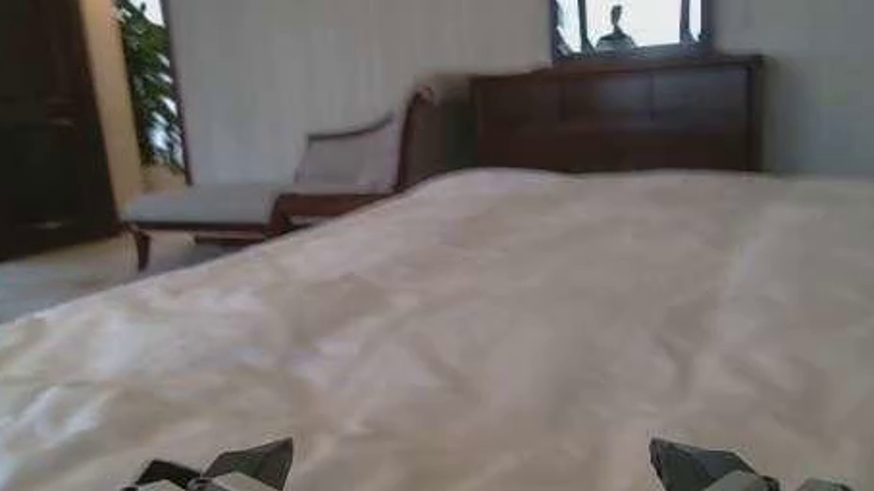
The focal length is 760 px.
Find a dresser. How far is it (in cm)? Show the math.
Position in the image: (684, 112)
Edge pixels: (474, 115), (759, 112)
Apparent size = sqrt((759 - 474)**2 + (115 - 112)**2) = 285 px
True size ~ 112.6 cm
Distance = focal length * true size / apparent size = 760 * 112.6 / 285 = 300.3 cm
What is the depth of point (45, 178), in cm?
465.6
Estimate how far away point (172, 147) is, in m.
5.308
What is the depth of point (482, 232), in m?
0.972
